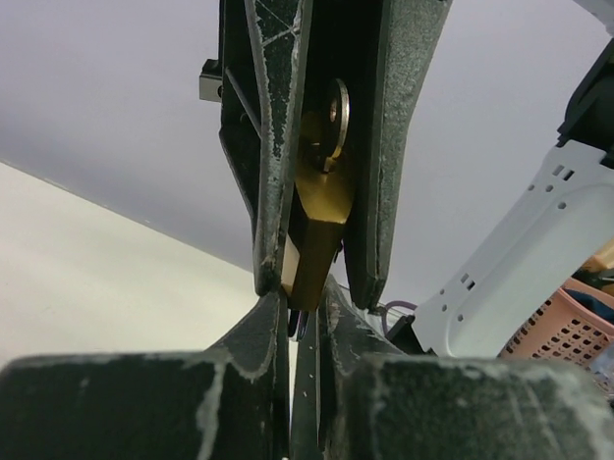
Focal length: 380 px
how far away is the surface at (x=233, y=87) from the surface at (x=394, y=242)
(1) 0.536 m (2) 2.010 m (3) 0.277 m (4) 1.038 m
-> 1
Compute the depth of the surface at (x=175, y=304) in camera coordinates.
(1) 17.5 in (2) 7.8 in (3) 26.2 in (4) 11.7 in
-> 1
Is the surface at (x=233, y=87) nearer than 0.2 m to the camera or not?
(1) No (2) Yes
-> 2
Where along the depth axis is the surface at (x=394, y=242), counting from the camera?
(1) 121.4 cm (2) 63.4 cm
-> 2
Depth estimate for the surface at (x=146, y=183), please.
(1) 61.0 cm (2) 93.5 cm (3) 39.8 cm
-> 1
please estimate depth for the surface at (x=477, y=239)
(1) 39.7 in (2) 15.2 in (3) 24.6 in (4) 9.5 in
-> 3
